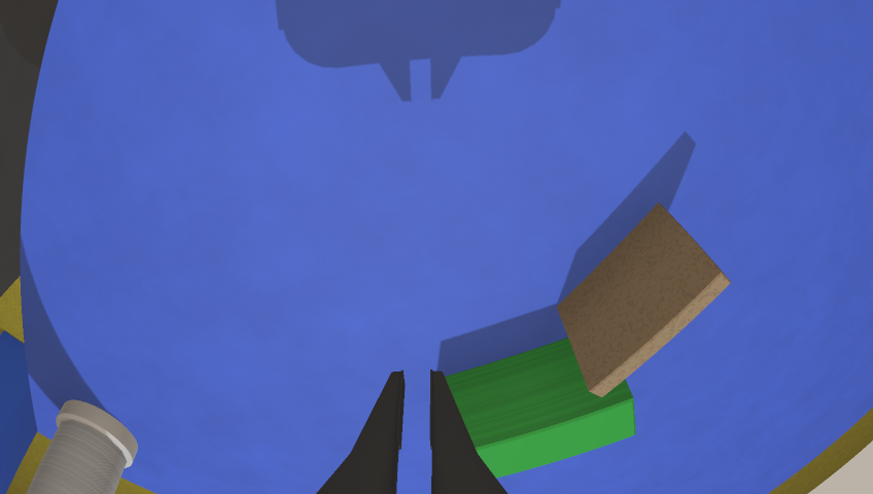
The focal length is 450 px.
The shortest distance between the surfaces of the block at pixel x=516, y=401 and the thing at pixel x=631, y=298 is 0.8in.
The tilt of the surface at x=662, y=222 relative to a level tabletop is 90°.
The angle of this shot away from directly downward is 32°.
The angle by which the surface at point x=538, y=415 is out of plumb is 0°.
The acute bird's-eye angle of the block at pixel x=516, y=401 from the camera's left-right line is 21°.
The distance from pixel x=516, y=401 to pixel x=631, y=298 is 3.7in.
